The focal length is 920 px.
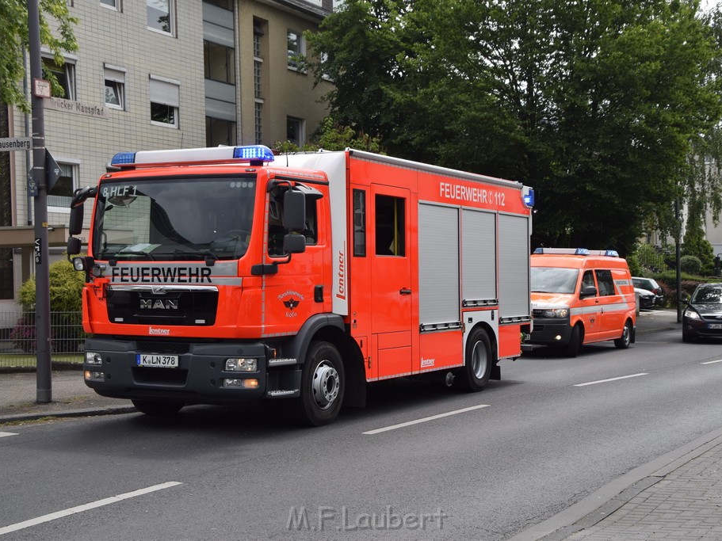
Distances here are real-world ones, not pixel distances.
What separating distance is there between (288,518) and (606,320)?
16988 millimetres

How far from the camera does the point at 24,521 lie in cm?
598

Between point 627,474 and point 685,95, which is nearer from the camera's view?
point 627,474

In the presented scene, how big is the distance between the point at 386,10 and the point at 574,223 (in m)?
11.3

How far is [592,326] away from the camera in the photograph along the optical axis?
21.1 meters

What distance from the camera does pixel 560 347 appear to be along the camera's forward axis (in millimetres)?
20542

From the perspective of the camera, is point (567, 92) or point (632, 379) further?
point (567, 92)

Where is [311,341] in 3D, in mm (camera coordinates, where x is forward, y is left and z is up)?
(9659, 516, -749)

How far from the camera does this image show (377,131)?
3294cm

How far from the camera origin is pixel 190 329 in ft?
29.5

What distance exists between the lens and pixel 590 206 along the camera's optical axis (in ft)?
89.5

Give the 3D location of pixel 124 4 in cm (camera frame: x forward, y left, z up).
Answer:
(2589, 666, 748)

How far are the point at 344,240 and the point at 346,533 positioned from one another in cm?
466

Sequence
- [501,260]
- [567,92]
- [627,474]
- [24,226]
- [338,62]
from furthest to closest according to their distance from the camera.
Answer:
[338,62] > [567,92] > [24,226] > [501,260] > [627,474]

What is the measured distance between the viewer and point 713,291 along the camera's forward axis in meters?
25.6

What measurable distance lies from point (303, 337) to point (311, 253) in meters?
0.89

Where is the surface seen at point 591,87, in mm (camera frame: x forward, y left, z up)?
(26781, -6721, 5335)

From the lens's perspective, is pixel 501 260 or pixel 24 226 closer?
pixel 501 260

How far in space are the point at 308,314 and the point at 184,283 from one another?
1.33 metres

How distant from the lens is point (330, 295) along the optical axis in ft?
32.2

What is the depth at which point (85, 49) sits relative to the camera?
24.6 metres

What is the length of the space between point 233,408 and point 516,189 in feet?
19.1

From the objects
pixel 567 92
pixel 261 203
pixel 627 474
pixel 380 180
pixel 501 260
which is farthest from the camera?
pixel 567 92
